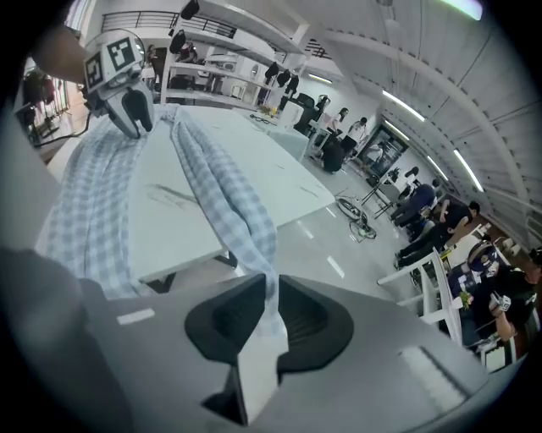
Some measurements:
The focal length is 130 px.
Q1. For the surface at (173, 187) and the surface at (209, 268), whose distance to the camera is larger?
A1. It would be the surface at (209, 268).

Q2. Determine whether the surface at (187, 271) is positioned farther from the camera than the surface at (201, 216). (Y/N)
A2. Y.

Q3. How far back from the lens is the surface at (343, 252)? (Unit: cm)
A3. The surface at (343, 252) sits about 132.0 centimeters away.

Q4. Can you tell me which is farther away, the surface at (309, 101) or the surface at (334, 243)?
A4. the surface at (309, 101)

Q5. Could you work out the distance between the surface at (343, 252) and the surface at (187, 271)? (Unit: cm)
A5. Somewhere around 148.8 centimeters.

